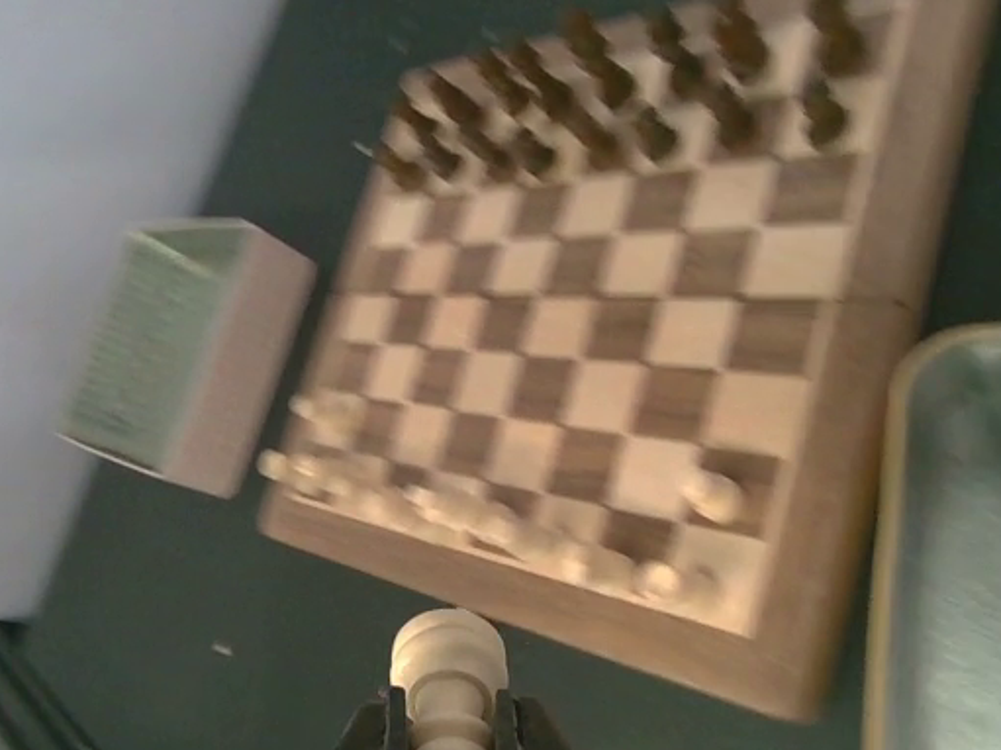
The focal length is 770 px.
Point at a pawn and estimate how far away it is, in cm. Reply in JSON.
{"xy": [829, 116], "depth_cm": 27.3}
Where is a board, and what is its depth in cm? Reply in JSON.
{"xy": [572, 341], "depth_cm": 32.9}
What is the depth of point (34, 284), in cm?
63.9
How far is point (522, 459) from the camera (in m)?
0.331
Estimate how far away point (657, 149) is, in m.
0.323
